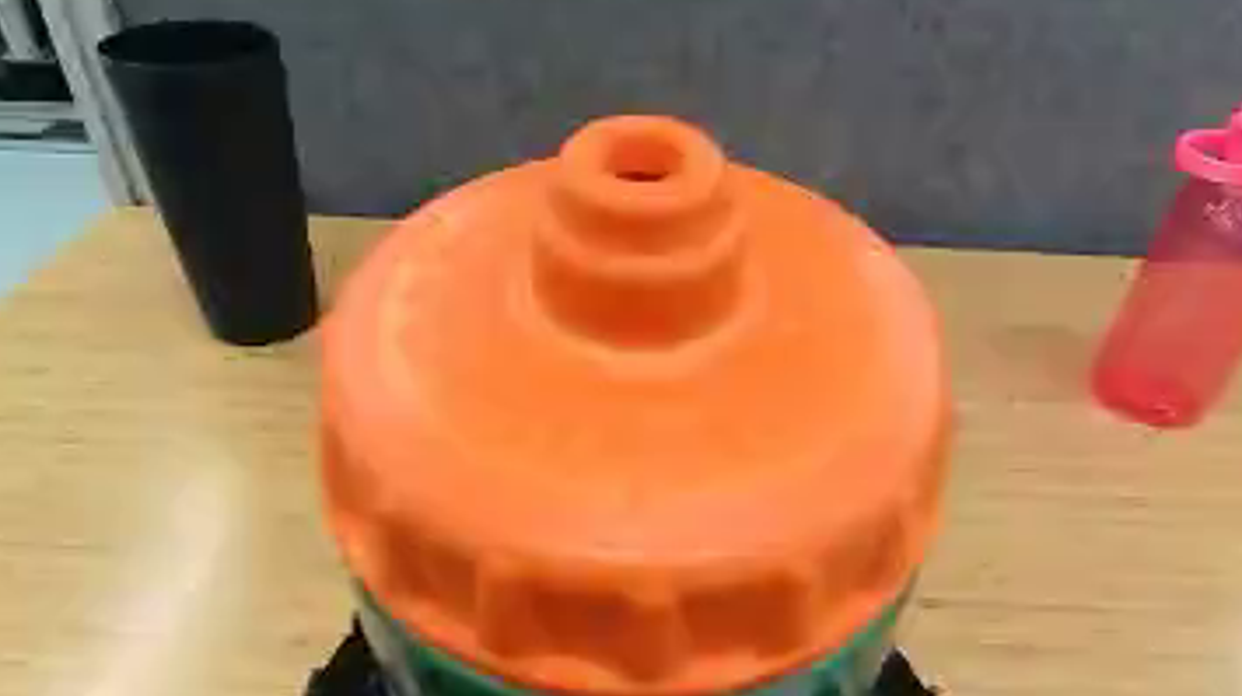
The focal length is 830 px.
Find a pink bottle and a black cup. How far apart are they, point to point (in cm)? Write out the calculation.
Pink bottle: at (1229, 246), depth ≈ 40.4 cm
Black cup: at (194, 82), depth ≈ 39.7 cm
Difference across the image ≈ 50.7 cm
Depth difference = 40.4 - 39.7 = 0.7 cm
Straight-line distance = sqrt(difference across the image^2 + depth difference^2) = sqrt(50.7^2 + 0.7^2) = 50.7 cm
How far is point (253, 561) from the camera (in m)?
0.374
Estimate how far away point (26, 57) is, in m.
2.208
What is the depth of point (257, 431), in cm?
44.1
